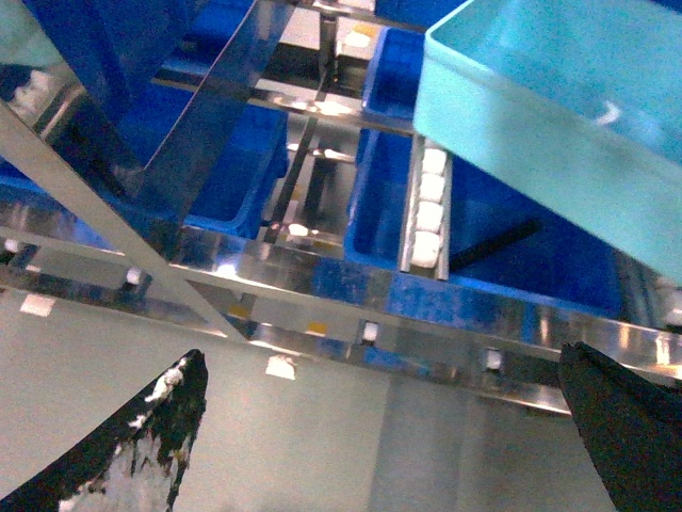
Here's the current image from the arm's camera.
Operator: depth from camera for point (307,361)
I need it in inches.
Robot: 36.1 inches
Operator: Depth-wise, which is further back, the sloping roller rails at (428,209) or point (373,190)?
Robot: point (373,190)
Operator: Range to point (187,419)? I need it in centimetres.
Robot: 8.8 centimetres
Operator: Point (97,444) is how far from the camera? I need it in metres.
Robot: 0.069 metres
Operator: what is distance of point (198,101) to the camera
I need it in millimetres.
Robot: 376 millimetres
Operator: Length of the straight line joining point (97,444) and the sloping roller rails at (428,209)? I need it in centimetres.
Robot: 36.2 centimetres
